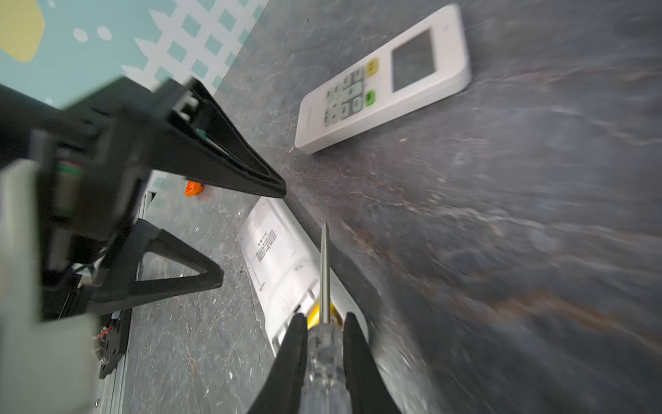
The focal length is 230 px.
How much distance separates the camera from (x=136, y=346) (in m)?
0.33

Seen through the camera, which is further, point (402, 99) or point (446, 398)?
point (402, 99)

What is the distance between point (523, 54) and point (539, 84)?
2.1 cm

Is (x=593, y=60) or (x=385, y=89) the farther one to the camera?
(x=385, y=89)

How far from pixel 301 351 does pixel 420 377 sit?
0.07 m

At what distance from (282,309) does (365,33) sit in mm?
232

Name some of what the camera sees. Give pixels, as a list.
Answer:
- screwdriver (323, 265)

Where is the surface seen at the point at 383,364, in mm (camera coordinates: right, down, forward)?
(29, 78, 116)

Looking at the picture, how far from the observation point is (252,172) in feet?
0.45

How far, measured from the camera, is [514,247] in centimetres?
9.8

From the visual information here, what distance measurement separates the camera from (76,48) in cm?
44.4

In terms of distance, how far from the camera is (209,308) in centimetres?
23.6

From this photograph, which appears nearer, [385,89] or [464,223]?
[464,223]

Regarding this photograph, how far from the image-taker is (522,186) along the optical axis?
10.3 centimetres

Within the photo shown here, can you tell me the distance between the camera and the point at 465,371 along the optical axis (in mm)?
95

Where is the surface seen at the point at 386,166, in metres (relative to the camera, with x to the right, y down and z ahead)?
(0.040, -0.019, 0.154)

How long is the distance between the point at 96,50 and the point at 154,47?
0.10 meters

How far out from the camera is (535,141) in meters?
0.11
